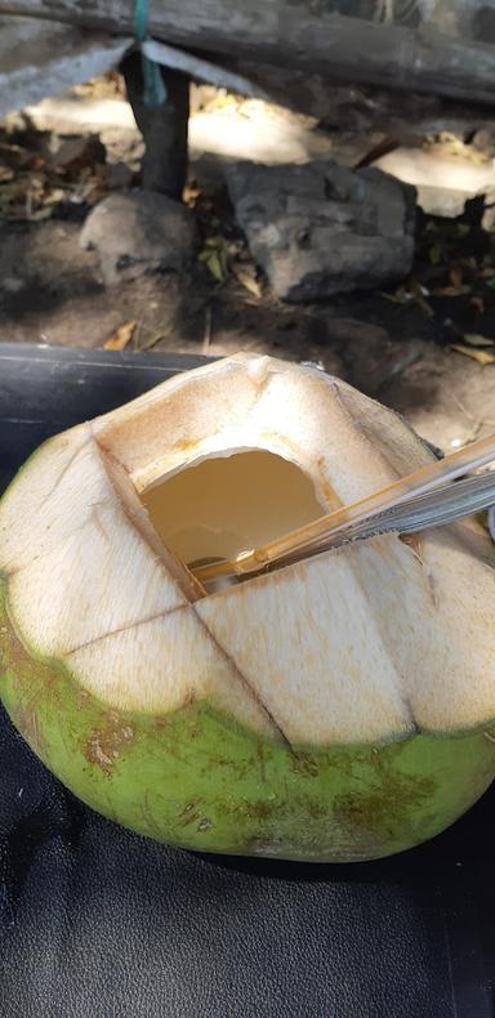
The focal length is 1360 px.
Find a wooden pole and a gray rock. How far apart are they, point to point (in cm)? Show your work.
Wooden pole: pixel (161, 128), depth: about 224.3 cm
Gray rock: pixel (324, 226), depth: about 224.8 cm
Difference in the image plane: about 31.2 cm
Depth difference = 224.8 - 224.3 = 0.5 cm
Straight-line distance = sqrt(difference in the image plane^2 + depth difference^2) = sqrt(31.2^2 + 0.5^2) = 31.2 cm
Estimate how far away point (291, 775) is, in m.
1.252
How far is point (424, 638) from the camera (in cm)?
126.7
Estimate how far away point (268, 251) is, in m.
2.237
